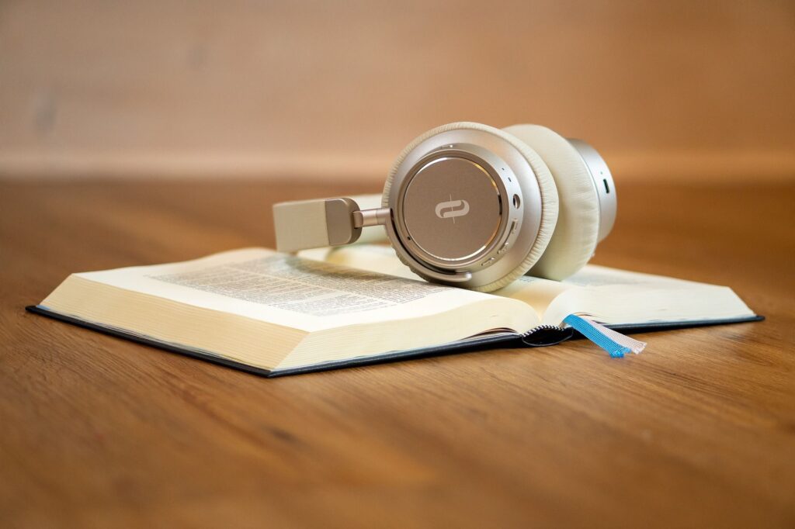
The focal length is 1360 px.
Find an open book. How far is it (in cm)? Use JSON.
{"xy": [357, 305], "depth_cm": 58.3}
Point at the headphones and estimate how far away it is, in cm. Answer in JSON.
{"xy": [473, 207], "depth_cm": 61.5}
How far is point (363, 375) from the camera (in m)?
0.553
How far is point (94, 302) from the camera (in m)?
0.624
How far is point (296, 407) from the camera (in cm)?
51.3
